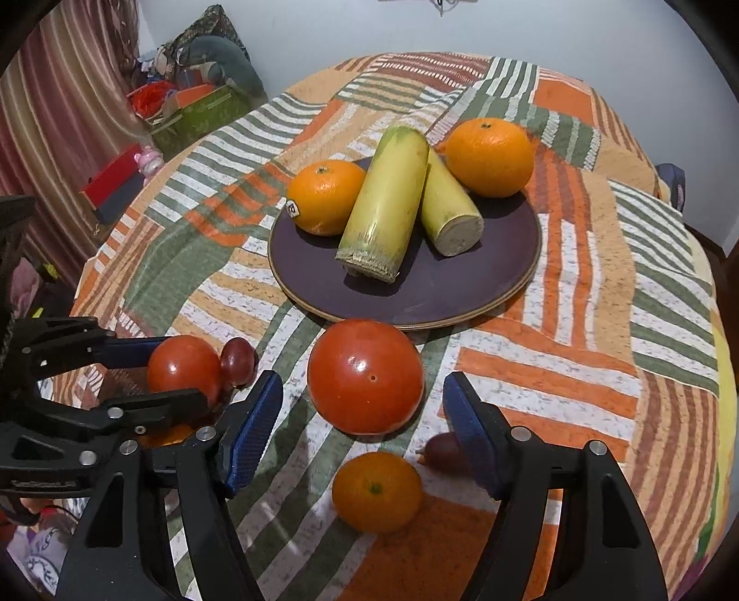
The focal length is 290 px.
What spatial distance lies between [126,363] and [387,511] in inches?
6.32

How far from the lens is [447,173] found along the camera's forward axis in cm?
18.5

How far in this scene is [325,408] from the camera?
107 millimetres

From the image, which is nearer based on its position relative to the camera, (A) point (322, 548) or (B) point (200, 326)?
(A) point (322, 548)

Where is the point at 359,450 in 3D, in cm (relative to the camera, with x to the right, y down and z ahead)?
(-0.4, 6.7, 11.7)

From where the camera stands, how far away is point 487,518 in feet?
0.28

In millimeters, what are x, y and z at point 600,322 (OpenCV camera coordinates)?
(150, 13, 140)

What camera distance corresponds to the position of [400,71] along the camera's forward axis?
0.38 metres

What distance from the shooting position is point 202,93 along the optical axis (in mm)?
971

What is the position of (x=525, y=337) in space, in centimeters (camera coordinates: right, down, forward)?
(8.3, 1.9, 13.6)

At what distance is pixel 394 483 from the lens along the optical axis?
86 mm

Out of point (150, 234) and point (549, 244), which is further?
point (150, 234)

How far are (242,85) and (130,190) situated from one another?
2.866 ft

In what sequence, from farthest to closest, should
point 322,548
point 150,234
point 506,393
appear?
point 150,234 > point 506,393 > point 322,548

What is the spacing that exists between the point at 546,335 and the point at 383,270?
0.10m

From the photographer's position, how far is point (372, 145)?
0.27m

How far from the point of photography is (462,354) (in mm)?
134

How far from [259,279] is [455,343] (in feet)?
0.45

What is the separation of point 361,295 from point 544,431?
124 mm

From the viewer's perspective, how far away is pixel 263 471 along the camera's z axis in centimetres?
11.3

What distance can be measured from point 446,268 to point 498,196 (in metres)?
0.07

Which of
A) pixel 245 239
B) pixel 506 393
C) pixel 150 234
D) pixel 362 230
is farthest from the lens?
pixel 150 234

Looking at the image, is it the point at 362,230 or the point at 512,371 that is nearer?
the point at 512,371
